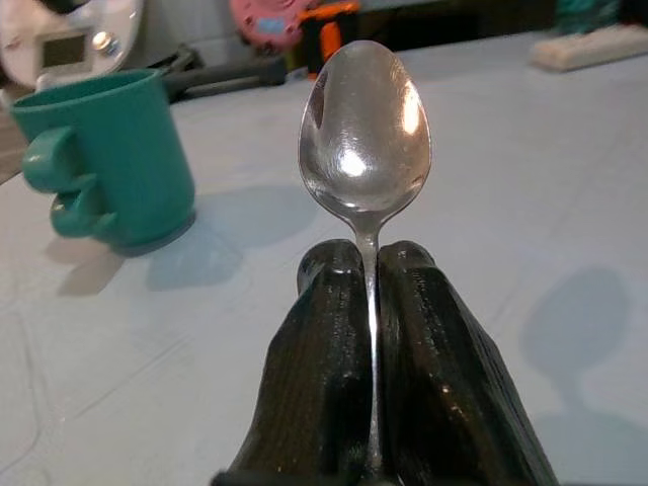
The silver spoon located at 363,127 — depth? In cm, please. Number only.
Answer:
11.9
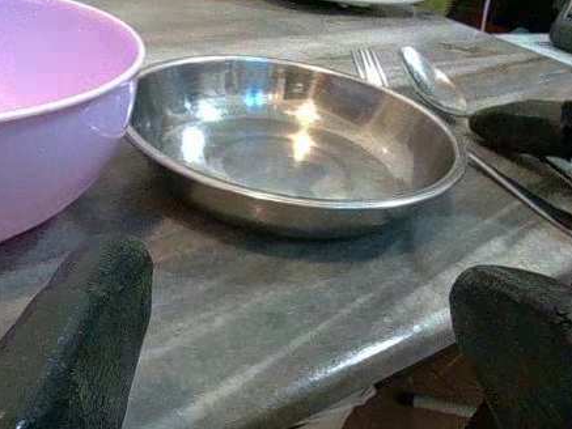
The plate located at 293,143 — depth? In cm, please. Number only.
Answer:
28.5
